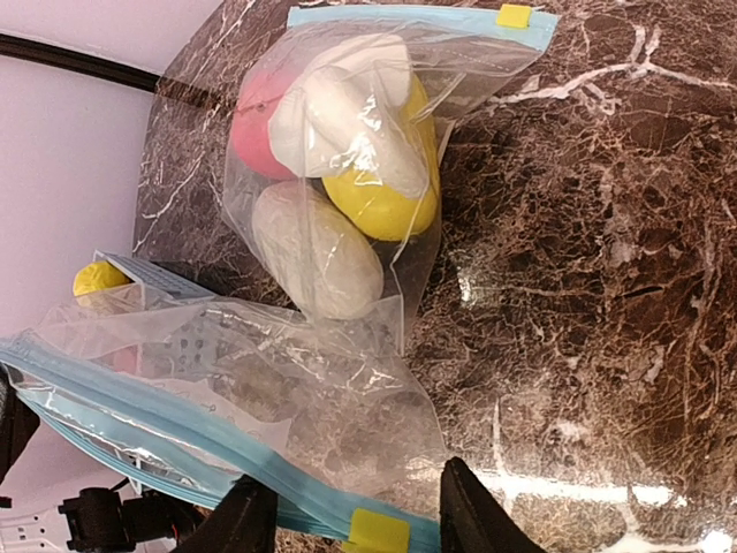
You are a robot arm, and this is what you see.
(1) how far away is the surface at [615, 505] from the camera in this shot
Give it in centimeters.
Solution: About 12.8 centimeters.
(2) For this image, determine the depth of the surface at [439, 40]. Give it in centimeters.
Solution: About 14.7 centimeters.
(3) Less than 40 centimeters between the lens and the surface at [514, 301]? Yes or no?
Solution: Yes.
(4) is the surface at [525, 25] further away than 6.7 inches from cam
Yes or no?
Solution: No.
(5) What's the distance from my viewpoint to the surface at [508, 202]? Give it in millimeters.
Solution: About 180 millimeters.
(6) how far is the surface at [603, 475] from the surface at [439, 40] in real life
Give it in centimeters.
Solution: About 20.2 centimeters.
